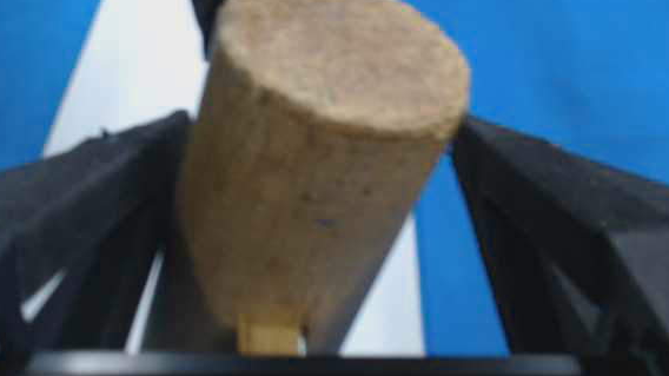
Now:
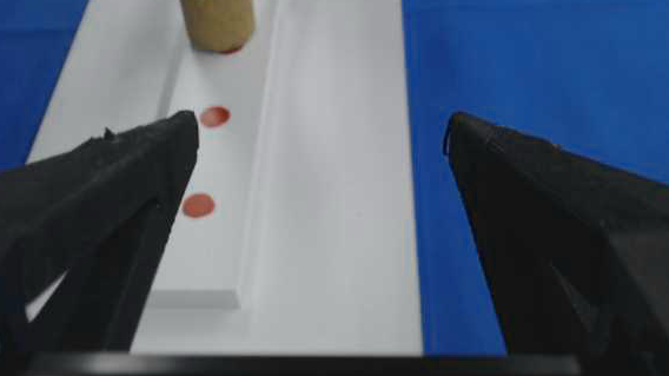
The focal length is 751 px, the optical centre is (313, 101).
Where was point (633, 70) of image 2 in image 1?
out of view
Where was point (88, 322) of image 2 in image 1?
on the gripper
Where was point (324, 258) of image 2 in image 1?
out of view
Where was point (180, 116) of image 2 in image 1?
on the gripper
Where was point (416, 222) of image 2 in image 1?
out of view
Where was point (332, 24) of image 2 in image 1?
hidden
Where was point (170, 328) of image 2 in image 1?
out of view
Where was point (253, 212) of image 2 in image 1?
out of view
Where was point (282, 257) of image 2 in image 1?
out of view
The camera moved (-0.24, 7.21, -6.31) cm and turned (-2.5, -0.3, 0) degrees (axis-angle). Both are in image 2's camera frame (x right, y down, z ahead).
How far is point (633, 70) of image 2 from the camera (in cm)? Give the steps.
In image 1: out of view, so can't triangulate
Depth: about 46.8 cm
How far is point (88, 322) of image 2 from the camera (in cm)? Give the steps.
In image 1: it moves with the camera, so can't triangulate
Depth: about 12.6 cm
